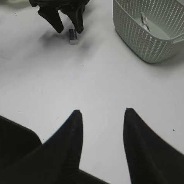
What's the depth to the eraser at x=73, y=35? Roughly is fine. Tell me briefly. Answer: Seen from the camera, the eraser at x=73, y=35 lies at a depth of 49 cm.
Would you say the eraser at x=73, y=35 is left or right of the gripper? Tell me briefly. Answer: Aligning the TCP with the eraser at x=73, y=35 requires a shift to the left.
